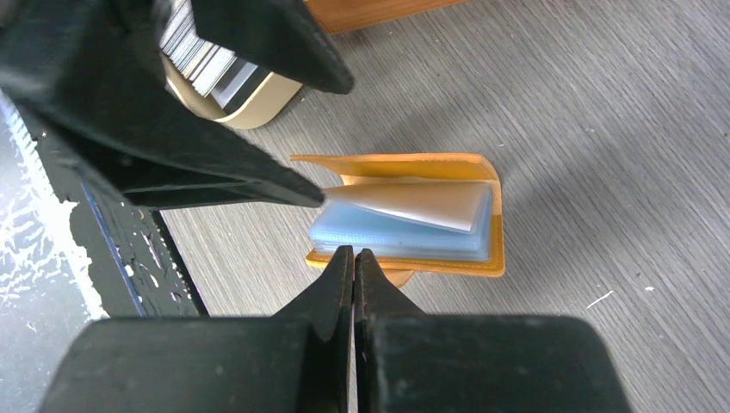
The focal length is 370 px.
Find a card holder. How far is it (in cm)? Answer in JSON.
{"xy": [414, 206], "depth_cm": 19.0}
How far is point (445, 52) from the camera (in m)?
0.239
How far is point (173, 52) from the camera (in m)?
0.276
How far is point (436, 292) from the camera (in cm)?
24.6
